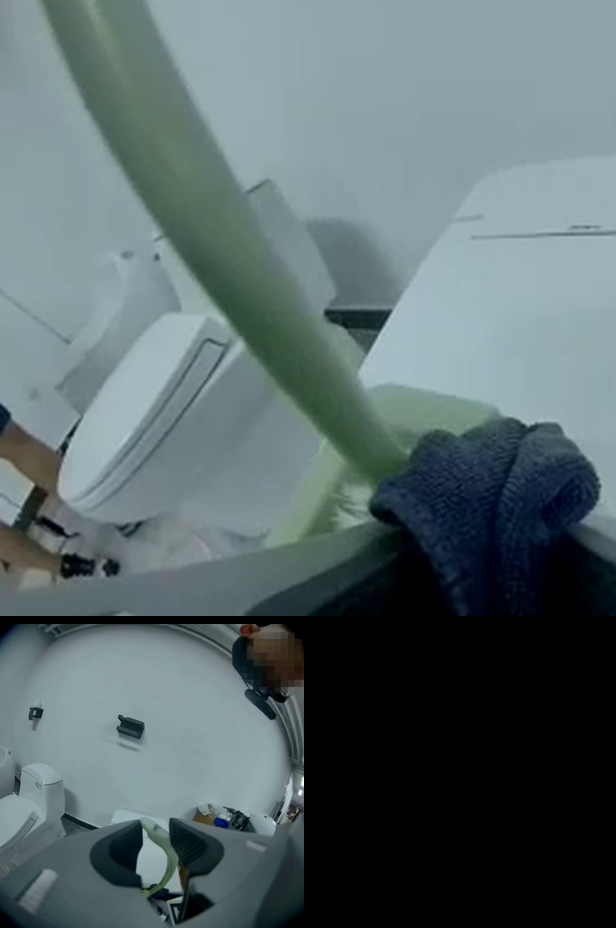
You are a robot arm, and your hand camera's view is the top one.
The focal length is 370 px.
depth of the dark blue cloth @ (476, 514) (centimeters) = 7
est. distance the spot at (496, 202) to the dark blue cloth @ (476, 514) (centimeters) = 45
the spot at (460, 474) depth from viewpoint (centimeters) = 8
the spot at (496, 202) depth (centimeters) = 43
distance to the spot at (214, 62) minus distance to the spot at (480, 273) (centimeters) = 59
measured distance the spot at (480, 273) to the spot at (460, 474) (centimeters) = 31
the spot at (270, 55)/the spot at (431, 129) farther from lens = spot at (270, 55)
